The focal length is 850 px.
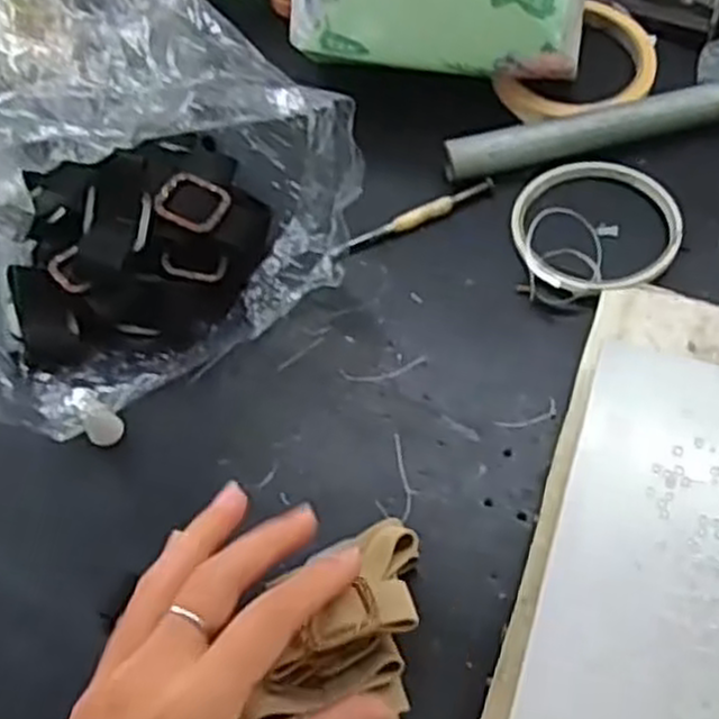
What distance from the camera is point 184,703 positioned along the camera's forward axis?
25.4 centimetres

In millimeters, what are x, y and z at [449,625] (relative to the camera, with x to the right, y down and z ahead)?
(37, 109, 340)

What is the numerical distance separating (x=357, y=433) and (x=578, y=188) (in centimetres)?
18.0

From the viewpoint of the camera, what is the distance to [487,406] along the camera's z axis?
39.0 centimetres

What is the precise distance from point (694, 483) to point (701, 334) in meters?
0.085

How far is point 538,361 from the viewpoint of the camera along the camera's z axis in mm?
401

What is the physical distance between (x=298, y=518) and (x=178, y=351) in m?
0.116

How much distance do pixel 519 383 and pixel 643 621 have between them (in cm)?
13.8

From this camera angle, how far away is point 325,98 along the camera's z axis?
362 mm

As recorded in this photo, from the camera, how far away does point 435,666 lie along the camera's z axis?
13.07 inches

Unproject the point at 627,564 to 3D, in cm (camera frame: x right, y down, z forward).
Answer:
(9.8, 7.5, 29.7)

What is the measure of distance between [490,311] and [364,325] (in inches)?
2.43

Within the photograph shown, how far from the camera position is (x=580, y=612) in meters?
0.291

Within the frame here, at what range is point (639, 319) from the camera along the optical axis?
37.6 centimetres

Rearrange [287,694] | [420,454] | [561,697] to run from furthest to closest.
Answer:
[420,454]
[287,694]
[561,697]

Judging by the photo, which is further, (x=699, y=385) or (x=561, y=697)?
(x=699, y=385)

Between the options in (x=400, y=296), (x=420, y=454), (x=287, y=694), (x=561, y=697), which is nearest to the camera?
(x=561, y=697)

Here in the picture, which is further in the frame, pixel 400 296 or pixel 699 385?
pixel 400 296

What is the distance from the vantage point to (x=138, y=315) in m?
0.409

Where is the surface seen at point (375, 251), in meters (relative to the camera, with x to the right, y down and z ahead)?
(0.010, -0.053, 0.439)

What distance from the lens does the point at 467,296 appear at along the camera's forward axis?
1.387 ft

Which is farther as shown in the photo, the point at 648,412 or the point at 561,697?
the point at 648,412

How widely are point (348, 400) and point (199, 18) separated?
0.169m
